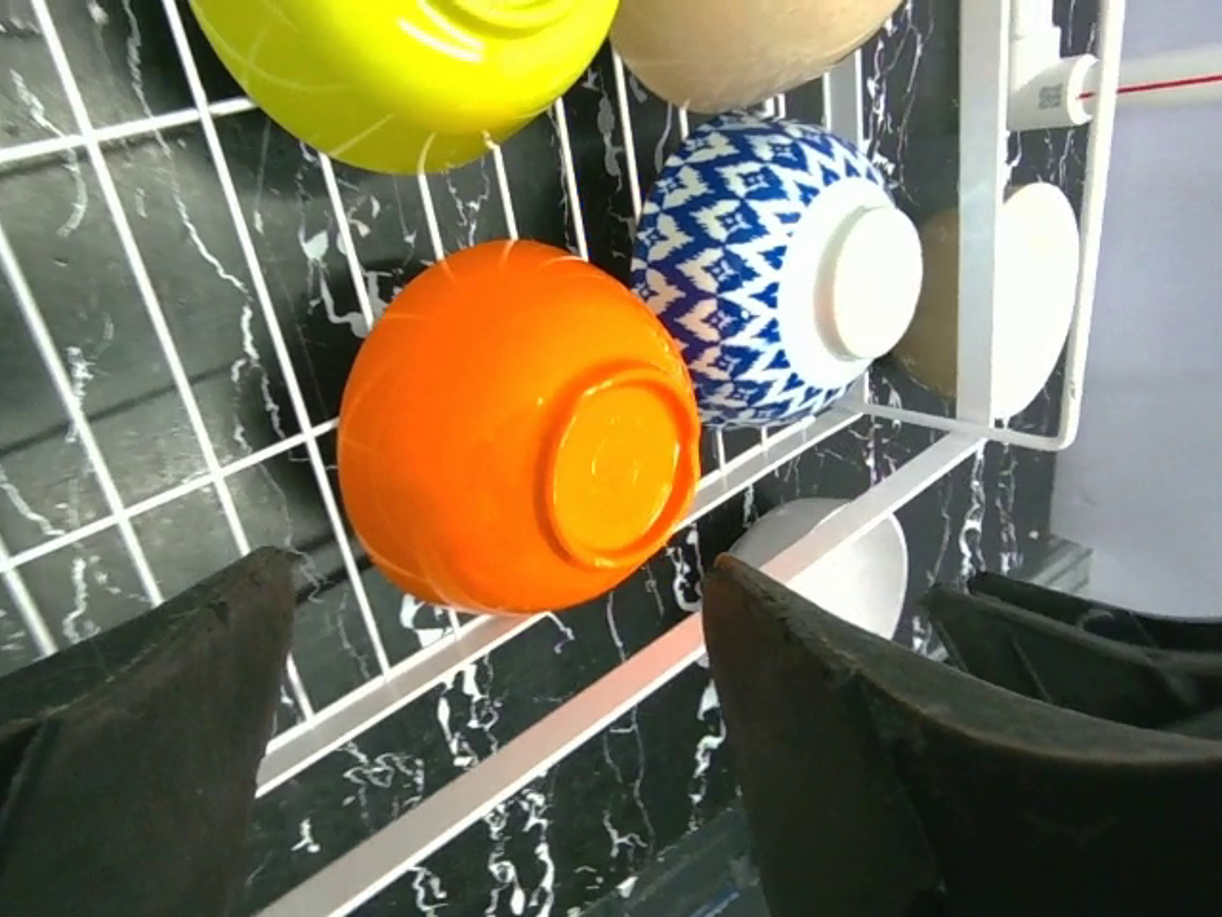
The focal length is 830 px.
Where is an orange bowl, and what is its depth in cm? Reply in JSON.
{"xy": [520, 428], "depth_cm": 20.7}
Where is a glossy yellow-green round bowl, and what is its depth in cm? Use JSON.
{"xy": [401, 81], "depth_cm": 17.9}
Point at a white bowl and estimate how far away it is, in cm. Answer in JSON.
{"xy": [852, 583], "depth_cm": 42.9}
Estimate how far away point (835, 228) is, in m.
0.26
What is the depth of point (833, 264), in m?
0.25
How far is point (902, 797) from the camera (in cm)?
7.4
